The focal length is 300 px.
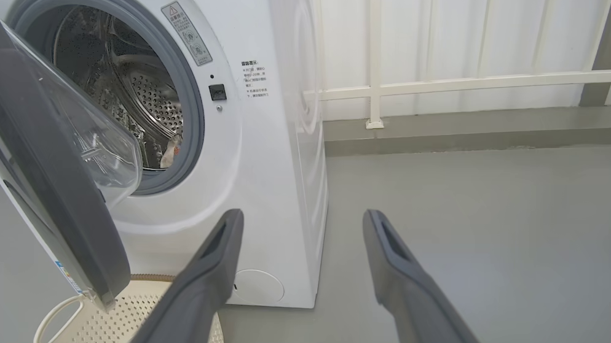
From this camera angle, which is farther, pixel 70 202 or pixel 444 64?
pixel 444 64

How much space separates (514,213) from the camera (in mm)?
759

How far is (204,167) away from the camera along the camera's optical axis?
0.454 metres

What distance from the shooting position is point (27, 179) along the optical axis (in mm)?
189

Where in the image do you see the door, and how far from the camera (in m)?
(23,134), 0.176 m

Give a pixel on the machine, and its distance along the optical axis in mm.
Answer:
[270,164], 415 mm

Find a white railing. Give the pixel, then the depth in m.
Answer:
(454, 81), 1.033 m

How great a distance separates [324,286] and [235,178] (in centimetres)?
33.4

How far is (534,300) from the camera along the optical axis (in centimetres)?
54.8

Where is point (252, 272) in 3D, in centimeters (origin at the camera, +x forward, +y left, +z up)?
(52.9, 9.3, -17.9)

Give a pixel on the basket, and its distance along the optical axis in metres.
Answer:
(85, 342), 0.502 metres

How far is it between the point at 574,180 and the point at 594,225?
20.4cm

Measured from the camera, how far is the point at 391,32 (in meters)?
1.027

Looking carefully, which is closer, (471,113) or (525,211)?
(525,211)

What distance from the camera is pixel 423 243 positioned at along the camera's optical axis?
0.709 metres

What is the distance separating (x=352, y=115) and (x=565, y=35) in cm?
73.4

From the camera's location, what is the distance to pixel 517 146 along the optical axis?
1.031 meters

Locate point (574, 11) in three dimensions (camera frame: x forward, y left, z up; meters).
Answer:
(0.943, -0.855, 0.508)

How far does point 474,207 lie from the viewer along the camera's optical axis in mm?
799

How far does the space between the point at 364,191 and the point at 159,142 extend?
22.83 inches

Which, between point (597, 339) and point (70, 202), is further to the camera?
point (597, 339)
